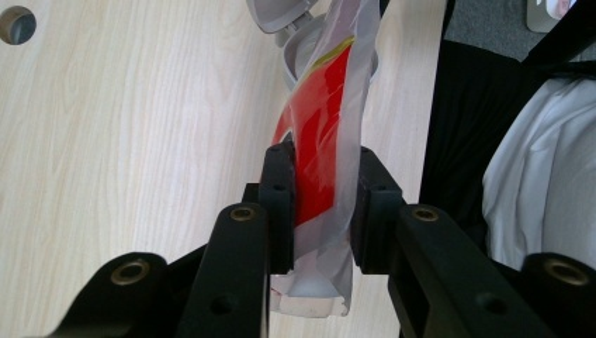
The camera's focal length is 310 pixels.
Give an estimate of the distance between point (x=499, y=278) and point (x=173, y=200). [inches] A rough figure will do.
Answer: 14 inches
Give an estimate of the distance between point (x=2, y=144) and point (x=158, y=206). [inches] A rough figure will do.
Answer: 8 inches
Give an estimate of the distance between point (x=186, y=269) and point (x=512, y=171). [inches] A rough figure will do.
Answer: 17 inches
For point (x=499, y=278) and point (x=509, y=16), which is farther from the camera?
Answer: point (x=509, y=16)
